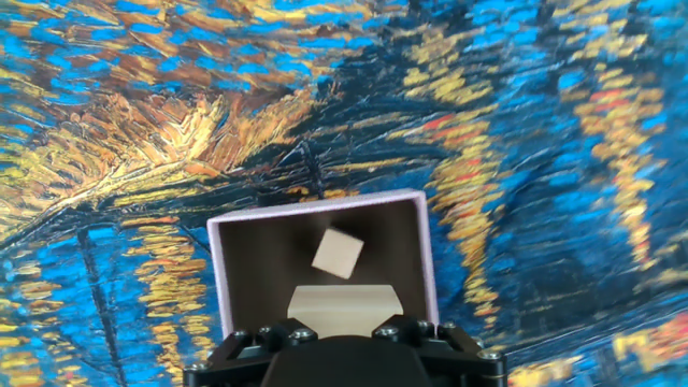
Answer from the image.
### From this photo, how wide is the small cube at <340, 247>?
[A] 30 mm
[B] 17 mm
[A] 30 mm

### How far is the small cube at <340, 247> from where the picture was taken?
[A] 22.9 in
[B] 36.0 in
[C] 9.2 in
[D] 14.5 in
[D] 14.5 in

